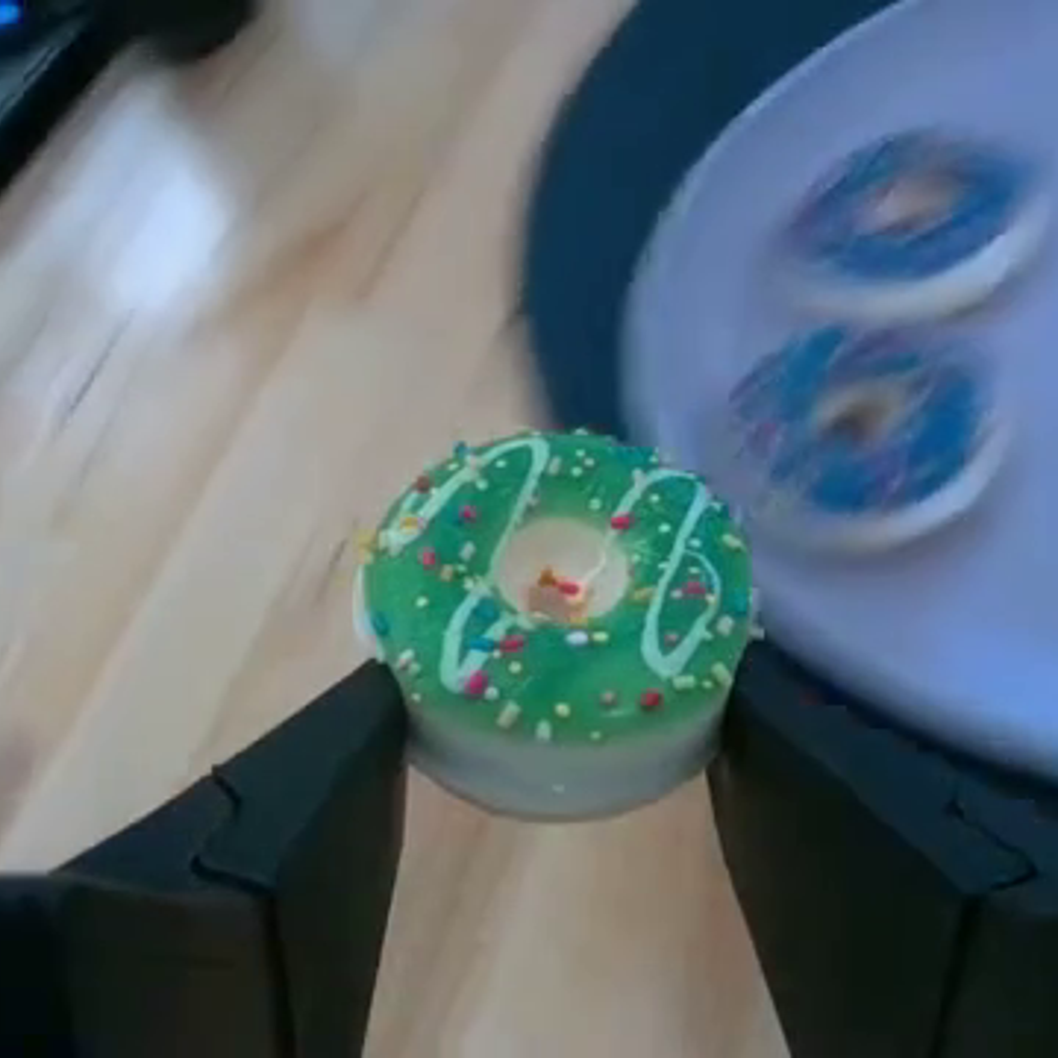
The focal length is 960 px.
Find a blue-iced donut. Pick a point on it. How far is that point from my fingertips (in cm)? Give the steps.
Where the fingertips would meet: at (565, 706), depth ≈ 11.0 cm
Blue-iced donut: at (865, 412), depth ≈ 17.2 cm
Forward = object depth − fingertip depth = 17.2 − 11.0 = 6.2 cm
Right of the fingertips ≈ 6.0 cm
Down from the fingertips ≈ -4.2 cm
Distance = √(forward² + right² + down²) = √(6.2² + 6.0² + (-4.2)²) = 9.6 cm
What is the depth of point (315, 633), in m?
0.23
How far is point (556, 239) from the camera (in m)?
0.26
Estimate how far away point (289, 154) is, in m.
0.35
